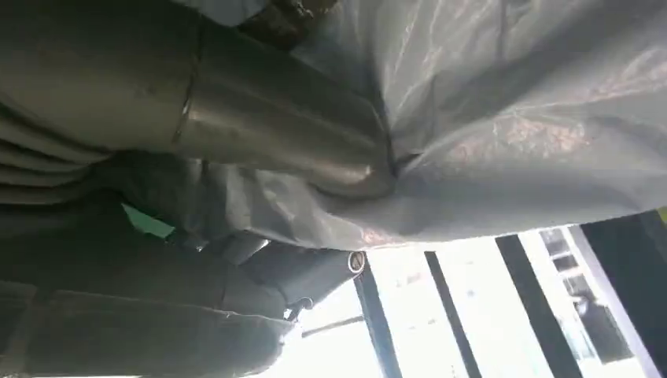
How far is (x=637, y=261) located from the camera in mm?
339

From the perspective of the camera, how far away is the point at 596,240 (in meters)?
0.35

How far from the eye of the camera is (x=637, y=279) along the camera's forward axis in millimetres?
336

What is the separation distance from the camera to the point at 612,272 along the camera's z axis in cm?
34.2

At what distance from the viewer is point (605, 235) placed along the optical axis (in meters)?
0.35

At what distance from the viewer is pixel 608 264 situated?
0.34m

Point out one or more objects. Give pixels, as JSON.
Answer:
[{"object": "parcel film", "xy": [503, 127]}]
